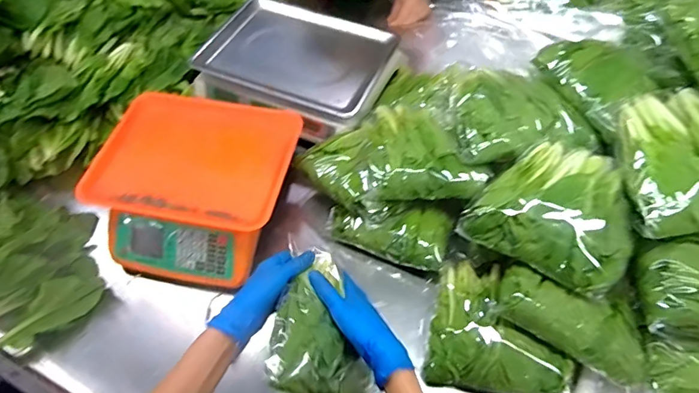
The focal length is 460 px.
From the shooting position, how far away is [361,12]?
1.240 metres

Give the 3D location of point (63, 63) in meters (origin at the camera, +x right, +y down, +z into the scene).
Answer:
(-0.530, -0.247, 0.853)

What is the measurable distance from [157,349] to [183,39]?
0.638 meters

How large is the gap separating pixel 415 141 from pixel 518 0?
1.963ft

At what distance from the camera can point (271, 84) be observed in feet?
2.949

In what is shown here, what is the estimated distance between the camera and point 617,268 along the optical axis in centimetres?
56.6

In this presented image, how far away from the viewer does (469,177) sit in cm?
67.7

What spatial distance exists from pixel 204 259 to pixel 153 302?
0.361 feet

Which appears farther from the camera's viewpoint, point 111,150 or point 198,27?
point 198,27

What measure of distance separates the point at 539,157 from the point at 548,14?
567 millimetres

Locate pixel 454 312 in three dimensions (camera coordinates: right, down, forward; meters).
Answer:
(0.146, 0.162, 0.641)

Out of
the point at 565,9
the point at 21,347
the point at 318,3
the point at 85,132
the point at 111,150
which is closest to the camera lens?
the point at 21,347

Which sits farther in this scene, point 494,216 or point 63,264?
point 63,264

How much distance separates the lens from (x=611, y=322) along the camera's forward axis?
59.0cm

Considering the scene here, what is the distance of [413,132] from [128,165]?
465 mm

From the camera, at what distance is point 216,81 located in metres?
0.889

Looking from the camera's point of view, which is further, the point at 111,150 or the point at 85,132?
the point at 85,132

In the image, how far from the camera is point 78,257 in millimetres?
747

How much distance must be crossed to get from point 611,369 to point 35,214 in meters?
0.897

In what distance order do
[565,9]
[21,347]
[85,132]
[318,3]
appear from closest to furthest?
[21,347], [85,132], [565,9], [318,3]

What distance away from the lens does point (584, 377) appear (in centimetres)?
61.6

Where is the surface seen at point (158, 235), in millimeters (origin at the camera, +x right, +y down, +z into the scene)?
(-298, 61, 717)

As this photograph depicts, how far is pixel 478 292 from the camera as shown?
67.2 centimetres
